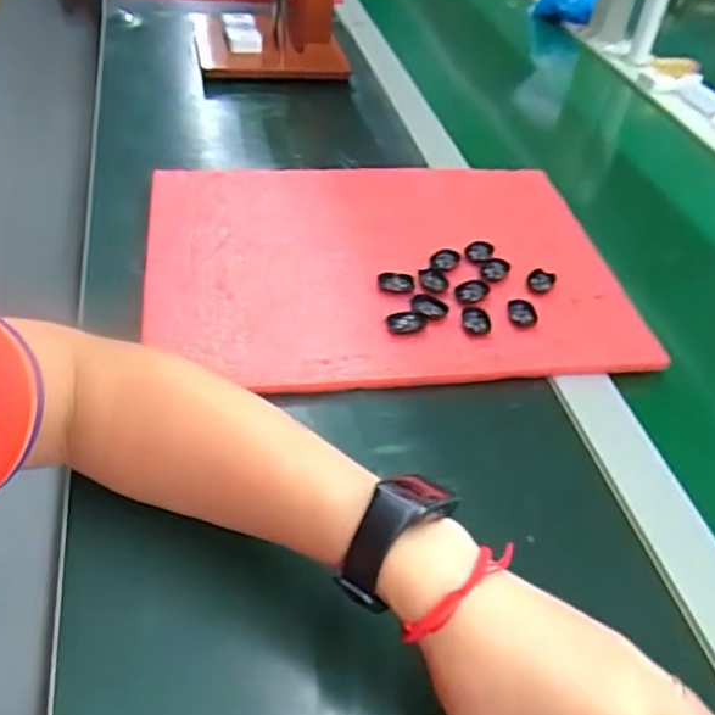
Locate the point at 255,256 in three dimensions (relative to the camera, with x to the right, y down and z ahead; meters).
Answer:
(-0.075, -0.075, 0.523)

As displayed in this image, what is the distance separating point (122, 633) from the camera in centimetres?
32.6

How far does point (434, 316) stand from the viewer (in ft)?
1.587

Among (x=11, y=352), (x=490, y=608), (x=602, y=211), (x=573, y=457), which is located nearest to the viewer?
(x=490, y=608)

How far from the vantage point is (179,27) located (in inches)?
33.45

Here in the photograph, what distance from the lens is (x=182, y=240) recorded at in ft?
1.702

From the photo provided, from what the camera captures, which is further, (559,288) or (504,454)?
(559,288)

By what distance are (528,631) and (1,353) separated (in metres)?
0.233

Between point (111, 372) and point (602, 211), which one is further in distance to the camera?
point (602, 211)

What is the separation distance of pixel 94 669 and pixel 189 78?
28.70 inches

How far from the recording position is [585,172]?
41.78 inches

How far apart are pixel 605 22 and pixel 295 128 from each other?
51.8 cm

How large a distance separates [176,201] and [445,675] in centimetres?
42.4

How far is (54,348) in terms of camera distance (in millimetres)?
328

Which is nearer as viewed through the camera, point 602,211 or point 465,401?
point 465,401

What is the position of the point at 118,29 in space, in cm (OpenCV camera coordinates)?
(-30.2, -41.5, 90.3)

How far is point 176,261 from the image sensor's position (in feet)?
1.630

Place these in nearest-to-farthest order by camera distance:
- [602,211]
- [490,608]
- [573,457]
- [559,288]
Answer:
1. [490,608]
2. [573,457]
3. [559,288]
4. [602,211]

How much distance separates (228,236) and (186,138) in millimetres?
472

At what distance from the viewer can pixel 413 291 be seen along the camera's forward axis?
0.500 metres

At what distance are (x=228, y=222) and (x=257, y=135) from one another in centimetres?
33.4

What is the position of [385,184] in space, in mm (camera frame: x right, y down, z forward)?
(24, -147, 598)

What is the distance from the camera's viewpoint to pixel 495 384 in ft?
1.461
